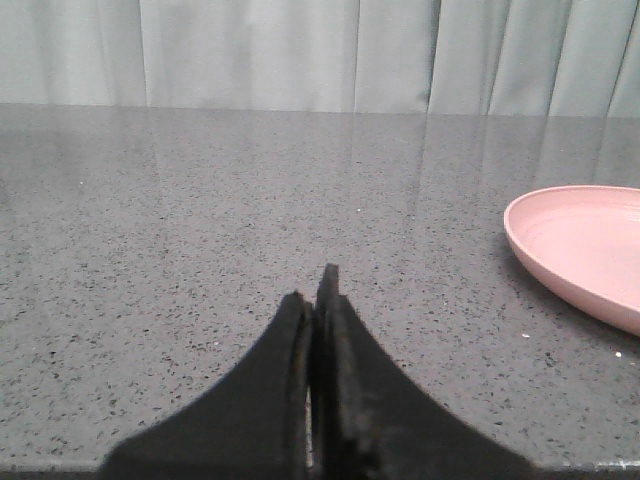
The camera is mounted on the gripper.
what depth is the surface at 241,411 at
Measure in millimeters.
About 63 mm from the camera.
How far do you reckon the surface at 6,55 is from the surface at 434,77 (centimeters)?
Roughly 62.9 cm in a straight line.
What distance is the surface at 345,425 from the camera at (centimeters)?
That's 6.5 cm.
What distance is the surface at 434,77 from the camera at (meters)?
That's 0.742 m.
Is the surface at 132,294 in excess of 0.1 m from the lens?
Yes
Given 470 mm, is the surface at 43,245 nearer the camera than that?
Yes
